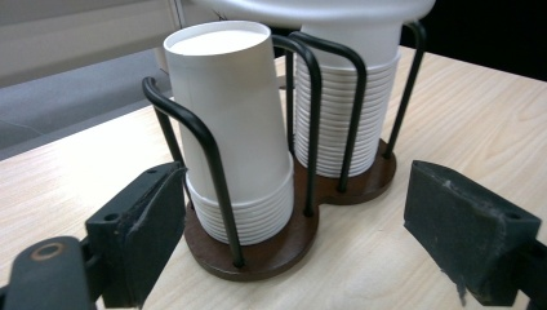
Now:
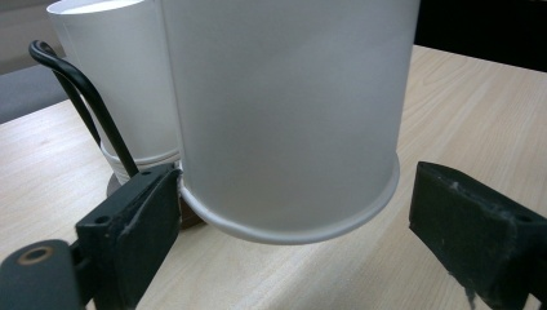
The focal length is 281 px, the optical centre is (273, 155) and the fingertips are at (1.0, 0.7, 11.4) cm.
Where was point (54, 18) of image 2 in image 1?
[173, 58]
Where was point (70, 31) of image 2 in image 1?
[189, 73]
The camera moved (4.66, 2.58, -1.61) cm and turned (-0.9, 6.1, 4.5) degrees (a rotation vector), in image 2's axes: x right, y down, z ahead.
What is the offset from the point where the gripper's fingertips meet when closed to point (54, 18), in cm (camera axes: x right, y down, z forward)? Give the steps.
Same point in image 1: (173, 58)
Lens distortion: small
Corrected for the turn = (173, 58) rotated by (0.9, -6.1, -4.5) degrees = (129, 58)
Parallax in x = 129 − 54 = 75 px
Pixels from centre = 129 − 273 = -144 px
Depth = (focal length × move right − pixels from centre × move ahead) / parallax = (281 × 4.66 − (-144) × (-1.61)) / 75 = (1309.46 − 231.84) / 75 = 1077.62 / 75 = 14.4 cm
Right of the camera = (x − centre x) × depth / focal length = (54 − 273) × 14.4 / 281 = -11.2 cm
Down from the camera = (y − centre y) × depth / focal length = (18 − 155) × 14.4 / 281 = -7.0 cm
From the fingertips = (right, down, depth) − fingertips = (-11.2, -7.0, 14.4) − (1.0, 0.7, 11.4) = (-12.2, -7.7, 3.0) cm
Would the fingertips close on that exact spot? no
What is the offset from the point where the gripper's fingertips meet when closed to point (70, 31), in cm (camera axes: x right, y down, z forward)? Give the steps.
Same point in image 1: (189, 73)
Lens distortion: small
Corrected for the turn = (189, 73) rotated by (0.9, -6.1, -4.5) degrees = (148, 73)
Parallax in x = 148 − 70 = 78 px
Pixels from centre = 148 − 273 = -125 px
Depth = (focal length × move right − pixels from centre × move ahead) / parallax = (281 × 4.66 − (-125) × (-1.61)) / 78 = (1309.46 − 201.25) / 78 = 1108.21 / 78 = 14.2 cm
Right of the camera = (x − centre x) × depth / focal length = (70 − 273) × 14.2 / 281 = -10.3 cm
Down from the camera = (y − centre y) × depth / focal length = (31 − 155) × 14.2 / 281 = -6.3 cm
From the fingertips = (right, down, depth) − fingertips = (-10.3, -6.3, 14.2) − (1.0, 0.7, 11.4) = (-11.3, -7.0, 2.8) cm
Would the fingertips close on that exact spot? no
